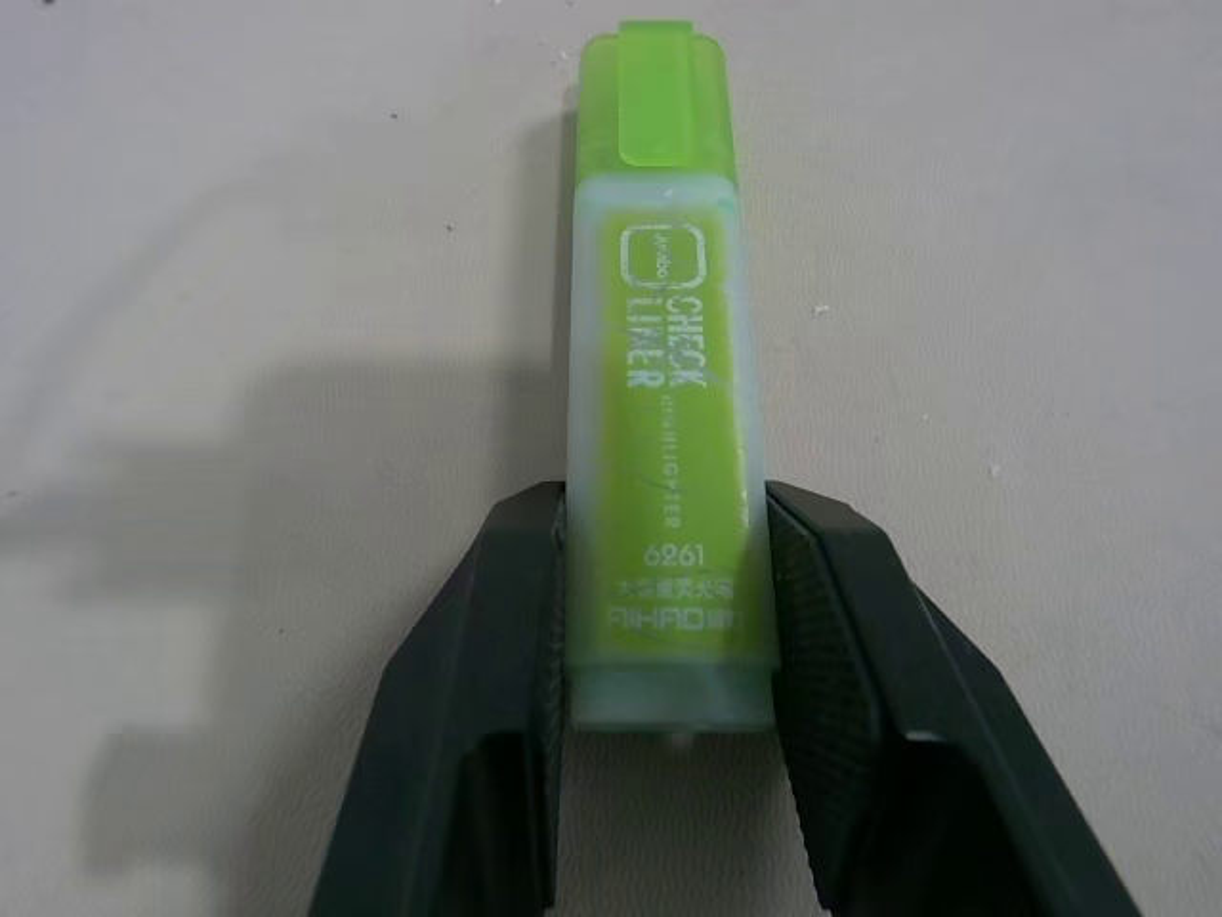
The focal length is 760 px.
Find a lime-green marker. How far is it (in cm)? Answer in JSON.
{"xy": [673, 629], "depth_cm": 8.2}
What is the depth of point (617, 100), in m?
0.118
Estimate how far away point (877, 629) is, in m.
0.066
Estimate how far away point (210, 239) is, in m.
0.124
